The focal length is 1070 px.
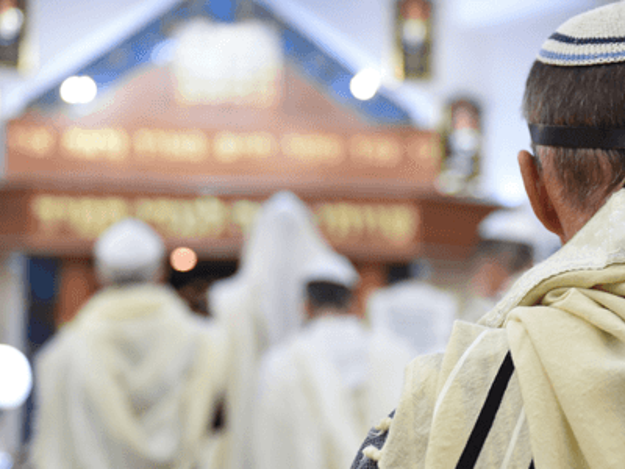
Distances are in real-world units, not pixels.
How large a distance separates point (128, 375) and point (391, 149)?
619 centimetres

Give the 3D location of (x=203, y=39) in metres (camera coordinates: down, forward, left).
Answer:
(-2.04, 11.36, 1.14)

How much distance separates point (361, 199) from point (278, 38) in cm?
221

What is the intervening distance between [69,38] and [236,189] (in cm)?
242

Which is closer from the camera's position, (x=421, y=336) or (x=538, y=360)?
(x=538, y=360)

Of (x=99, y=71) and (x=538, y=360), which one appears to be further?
(x=99, y=71)

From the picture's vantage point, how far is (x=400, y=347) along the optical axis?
4.74 metres

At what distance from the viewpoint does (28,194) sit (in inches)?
409

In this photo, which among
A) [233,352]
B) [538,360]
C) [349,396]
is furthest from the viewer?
[233,352]

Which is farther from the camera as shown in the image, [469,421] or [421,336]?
[421,336]

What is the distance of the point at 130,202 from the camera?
34.6 ft

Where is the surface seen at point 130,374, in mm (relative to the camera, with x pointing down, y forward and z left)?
(668, 5186, 867)

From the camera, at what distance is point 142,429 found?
5.20m

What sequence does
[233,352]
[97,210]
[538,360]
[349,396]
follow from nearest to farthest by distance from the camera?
[538,360]
[349,396]
[233,352]
[97,210]

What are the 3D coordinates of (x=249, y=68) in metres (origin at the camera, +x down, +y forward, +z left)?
(-1.75, 11.35, 0.66)

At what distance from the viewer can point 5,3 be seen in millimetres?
10921

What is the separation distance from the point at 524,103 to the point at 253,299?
464 centimetres

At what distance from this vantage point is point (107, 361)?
16.9 feet

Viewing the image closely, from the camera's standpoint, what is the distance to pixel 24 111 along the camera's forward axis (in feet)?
36.8

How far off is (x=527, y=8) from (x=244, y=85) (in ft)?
10.1

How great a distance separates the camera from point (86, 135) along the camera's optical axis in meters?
10.8

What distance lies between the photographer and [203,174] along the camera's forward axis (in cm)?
1090

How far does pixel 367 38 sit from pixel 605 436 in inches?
425
